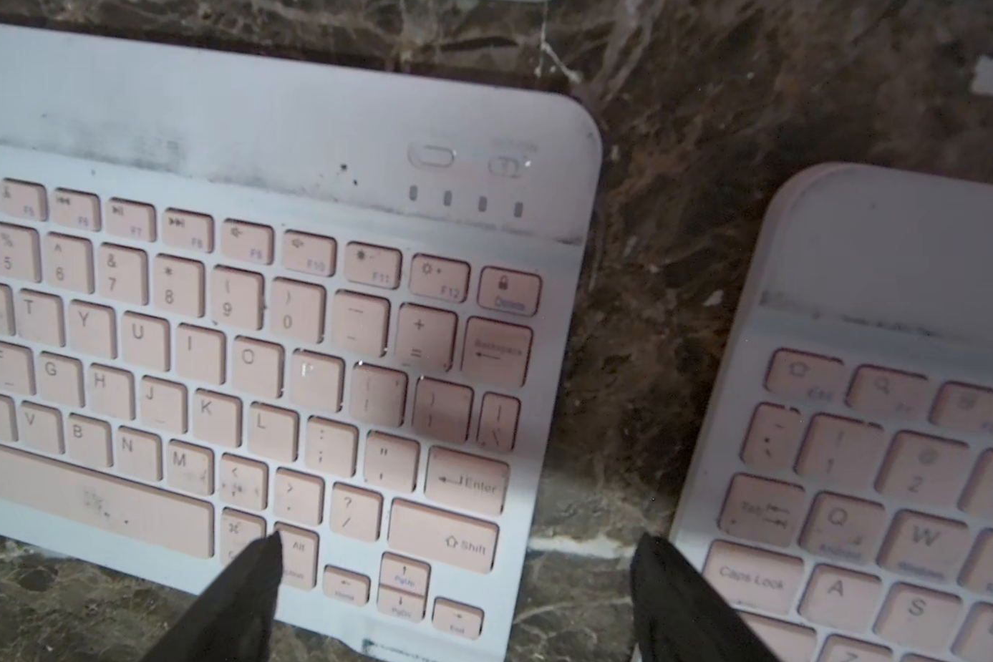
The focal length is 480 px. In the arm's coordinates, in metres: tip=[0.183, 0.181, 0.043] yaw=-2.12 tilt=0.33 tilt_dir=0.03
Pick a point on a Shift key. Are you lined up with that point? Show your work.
Shift key: pixel (443, 537)
Spot straight below the gripper: (479, 467)
Error right in the image ≈ -0.010 m
Error up in the image ≈ -0.022 m
Image right, in the arm's axes = (cos(yaw), sin(yaw)) = (cos(-2.12), sin(-2.12)) = (-0.522, -0.853)
Image up, in the arm's axes = (-sin(yaw), cos(yaw)) = (0.853, -0.522)
Move = error right · image right + error up · image up = -0.010 · (-0.522, -0.853) + (-0.022) · (0.853, -0.522) = (-0.014, 0.020) m
New position = tip + move = (0.183, 0.181) + (-0.014, 0.020) = (0.169, 0.201) m
Length of the move = √((-0.014)² + 0.020²) = 0.024 m
Lined up (within 0.02 m)? 0.024 ≥ 0.02, so no
